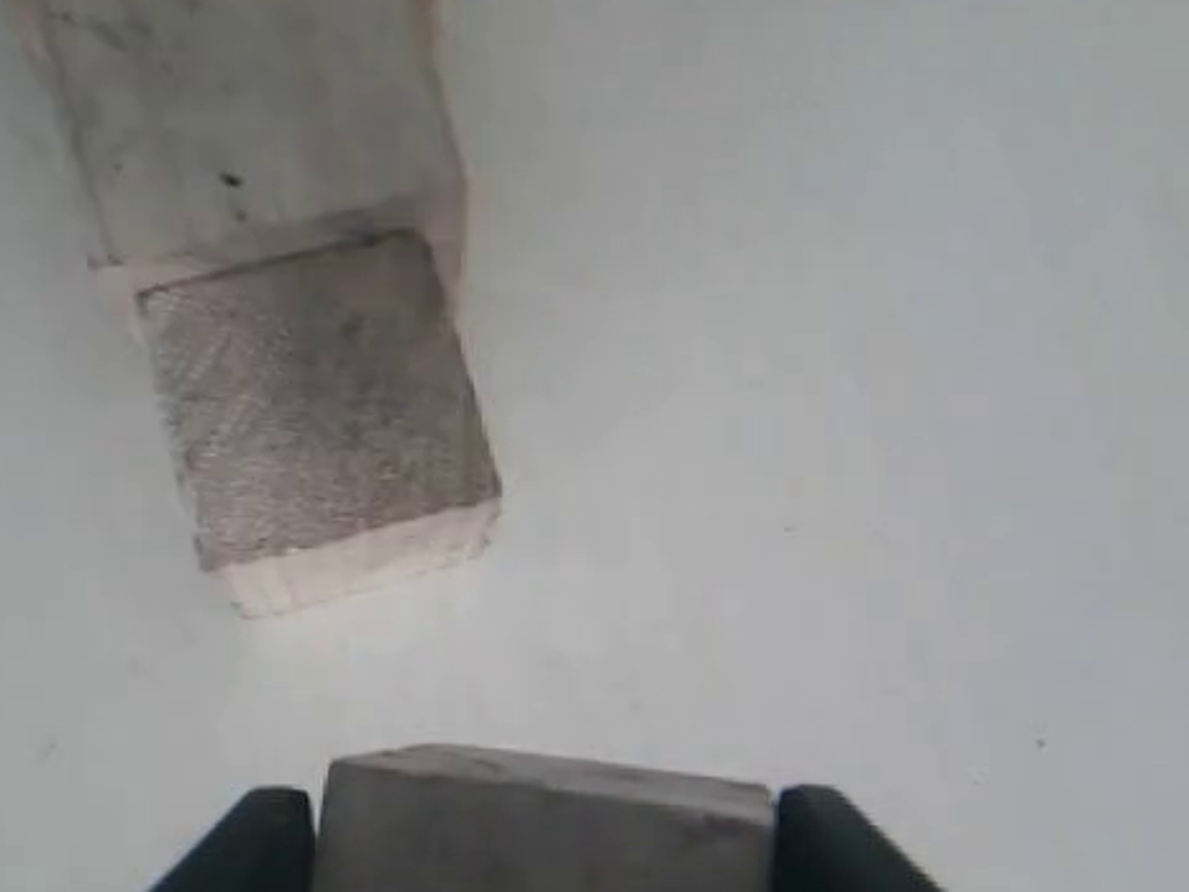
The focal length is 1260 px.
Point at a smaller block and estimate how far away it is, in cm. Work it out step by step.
Pixel: (313, 380)
Opposite edges: (174, 463), (469, 384)
Apparent size = √((469 - 174)² + (463 - 384)²) = 305 px
Physical size ≈ 4.8 cm
Distance from the camera = focal length · physical size / apparent size = 1260 · 4.8 / 305 = 19.8 cm
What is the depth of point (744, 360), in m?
0.266
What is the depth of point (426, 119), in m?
0.205
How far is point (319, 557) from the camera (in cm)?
20.6
